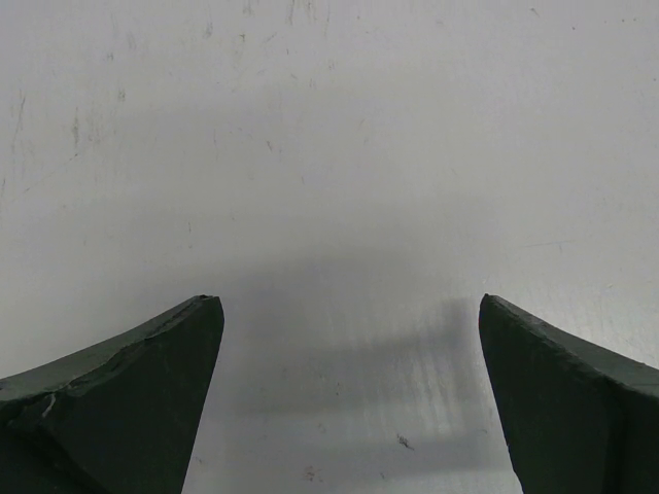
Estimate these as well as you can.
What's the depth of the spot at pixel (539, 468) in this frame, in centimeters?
9.9 centimeters.

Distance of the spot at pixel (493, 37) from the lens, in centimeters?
20.1 centimeters.

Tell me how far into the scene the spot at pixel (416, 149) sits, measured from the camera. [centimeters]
19.3 centimeters.

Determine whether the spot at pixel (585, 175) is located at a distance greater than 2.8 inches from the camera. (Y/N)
Y.

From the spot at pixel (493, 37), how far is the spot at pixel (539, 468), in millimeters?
181 millimeters.

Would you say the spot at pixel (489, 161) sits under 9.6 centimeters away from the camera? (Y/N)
N.

